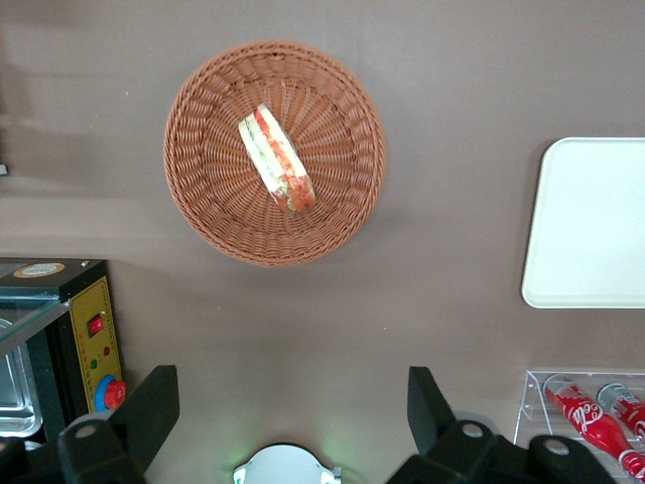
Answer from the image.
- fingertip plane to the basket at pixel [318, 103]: 407 millimeters
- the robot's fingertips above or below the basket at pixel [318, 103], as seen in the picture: below
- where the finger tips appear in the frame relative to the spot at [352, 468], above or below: above
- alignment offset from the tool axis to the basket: 6 millimeters right; 185 millimeters up
